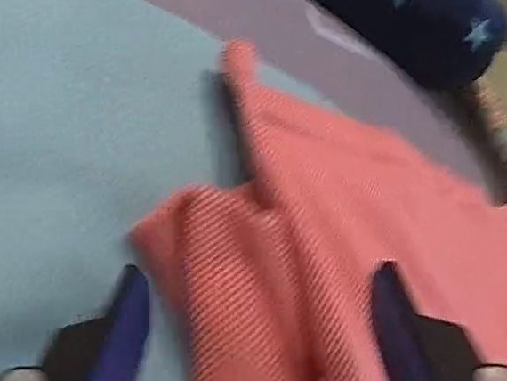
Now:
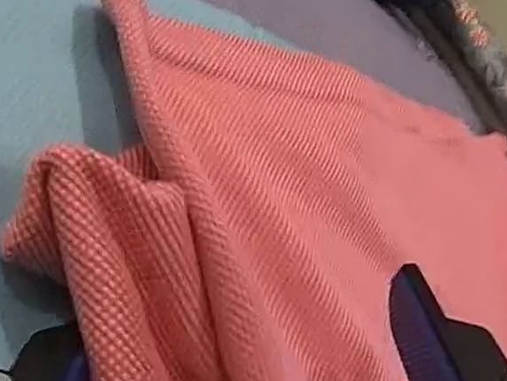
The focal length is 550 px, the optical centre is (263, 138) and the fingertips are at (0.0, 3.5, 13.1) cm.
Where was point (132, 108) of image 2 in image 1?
[246, 155]
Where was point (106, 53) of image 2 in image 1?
[223, 111]
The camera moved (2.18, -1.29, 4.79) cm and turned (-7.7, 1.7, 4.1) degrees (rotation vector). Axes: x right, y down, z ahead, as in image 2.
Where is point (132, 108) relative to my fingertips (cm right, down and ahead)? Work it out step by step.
In image 1: (246, 155)
Lens distortion: small
Without the rotation = (246, 155) rotated by (7.7, -1.7, -4.1) degrees = (228, 83)
Parallax in x = 228 - 132 = 96 px
Pixels from centre = 228 - 263 = -35 px
Depth = (focal length * move right - pixels from centre * move ahead) / parallax = (550 * 2.18 - (-35) * 4.79) / 96 = (1199 - (-167.65)) / 96 = 1366.65 / 96 = 14.2 cm
Right of the camera = (x - centre x) * depth / focal length = (132 - 263) * 14.2 / 550 = -3.4 cm
Down from the camera = (y - centre y) * depth / focal length = (108 - 138) * 14.2 / 550 = -0.8 cm
From the fingertips = (right, down, depth) - fingertips = (-3.4, -0.8, 14.2) - (0.0, 3.5, 13.1) = (-3.4, -4.3, 1.1) cm
Between the fingers? no
